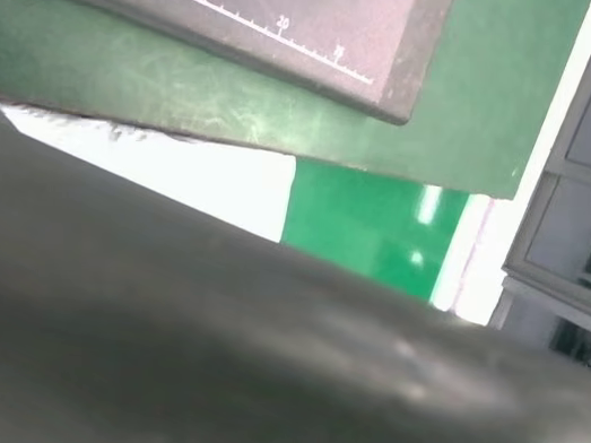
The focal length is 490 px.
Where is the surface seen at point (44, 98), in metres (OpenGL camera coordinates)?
(-0.131, 0.064, -0.254)

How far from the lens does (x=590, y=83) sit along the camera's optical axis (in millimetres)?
2607

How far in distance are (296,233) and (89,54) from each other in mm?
265

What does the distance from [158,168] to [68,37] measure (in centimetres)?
9.8

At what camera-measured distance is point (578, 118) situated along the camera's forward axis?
2.639m

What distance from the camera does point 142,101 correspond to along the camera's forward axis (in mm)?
289

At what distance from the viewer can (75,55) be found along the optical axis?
25.5 cm

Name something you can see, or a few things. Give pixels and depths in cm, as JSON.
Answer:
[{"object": "dark scanner plate", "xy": [280, 2], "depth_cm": 28.0}]

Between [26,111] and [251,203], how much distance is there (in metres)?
0.179

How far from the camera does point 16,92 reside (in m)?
0.244

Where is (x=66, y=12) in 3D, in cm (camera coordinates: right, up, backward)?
(-11.6, 10.6, -24.5)

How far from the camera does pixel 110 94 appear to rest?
27.5 cm

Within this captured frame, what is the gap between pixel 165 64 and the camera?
0.951 feet

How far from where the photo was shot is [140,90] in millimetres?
286
